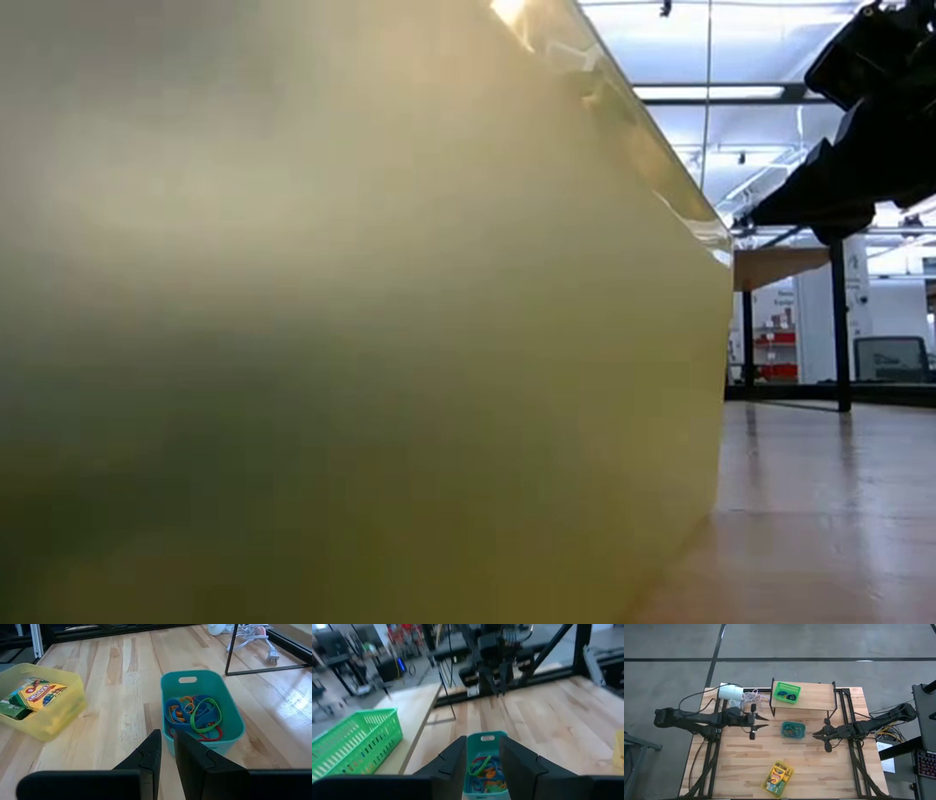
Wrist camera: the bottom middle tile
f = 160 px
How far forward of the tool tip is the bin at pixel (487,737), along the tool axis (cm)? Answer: About 26.3 centimetres, forward only.
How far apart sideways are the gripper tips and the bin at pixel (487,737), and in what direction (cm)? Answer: Probably 3.6 centimetres right.
